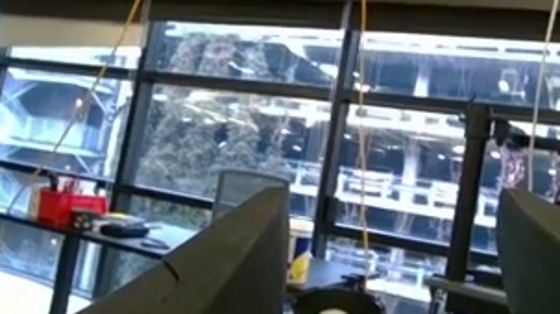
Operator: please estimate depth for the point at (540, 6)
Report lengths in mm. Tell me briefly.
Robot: The estimated depth of the point at (540, 6) from the camera is 2992 mm.
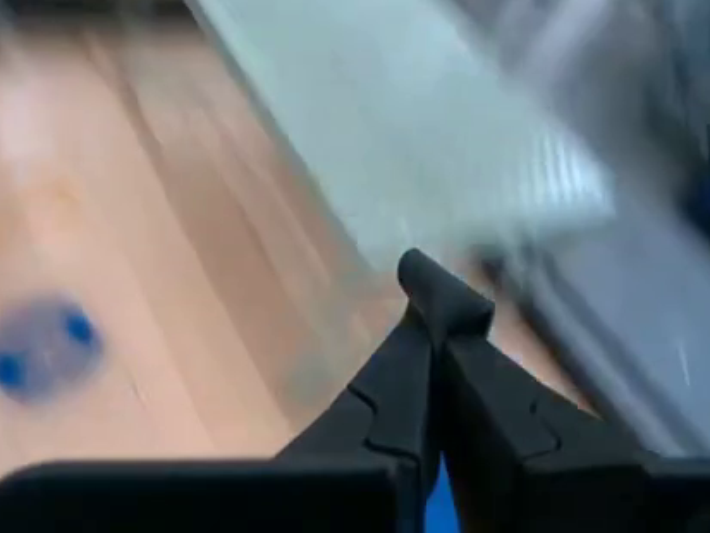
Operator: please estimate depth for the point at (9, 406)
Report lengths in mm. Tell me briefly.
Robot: The estimated depth of the point at (9, 406) from the camera is 310 mm.
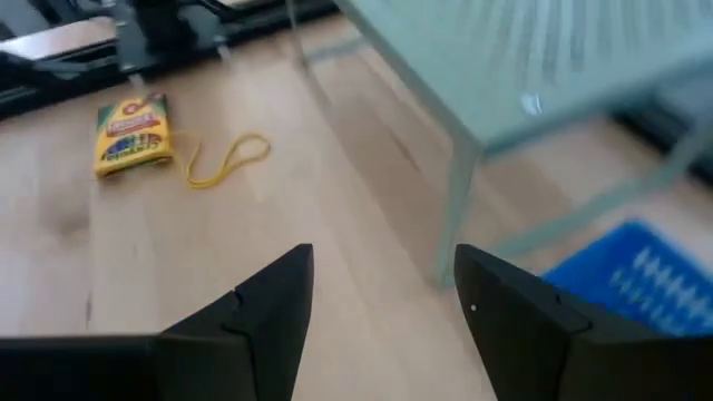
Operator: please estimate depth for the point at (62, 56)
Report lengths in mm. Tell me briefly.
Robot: The estimated depth of the point at (62, 56) from the camera is 443 mm.
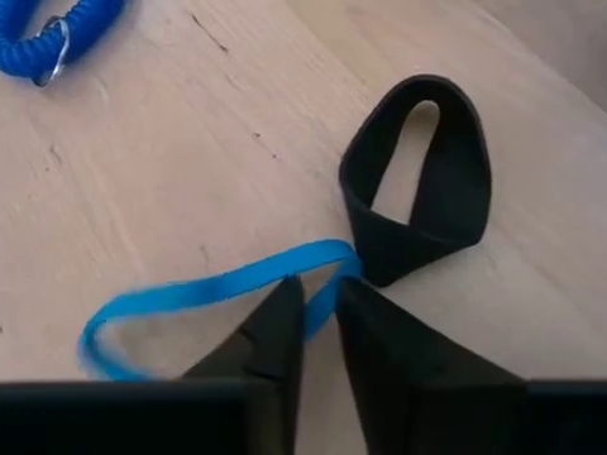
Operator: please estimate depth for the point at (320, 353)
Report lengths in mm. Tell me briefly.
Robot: The estimated depth of the point at (320, 353) from the camera is 102 mm.
